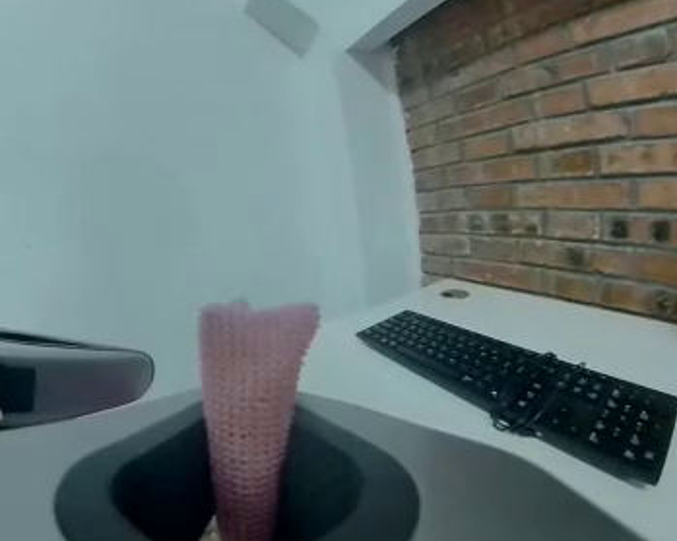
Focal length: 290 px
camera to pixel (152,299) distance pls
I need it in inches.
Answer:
I'd estimate 25.5 inches.
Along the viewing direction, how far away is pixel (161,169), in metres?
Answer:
Around 0.615 metres.
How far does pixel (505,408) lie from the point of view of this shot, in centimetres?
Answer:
I'd say 30.2 centimetres.
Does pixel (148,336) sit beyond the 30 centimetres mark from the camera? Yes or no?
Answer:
yes
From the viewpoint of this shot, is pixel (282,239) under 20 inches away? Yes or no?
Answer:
no
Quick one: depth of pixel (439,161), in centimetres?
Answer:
About 76.7 centimetres from the camera.
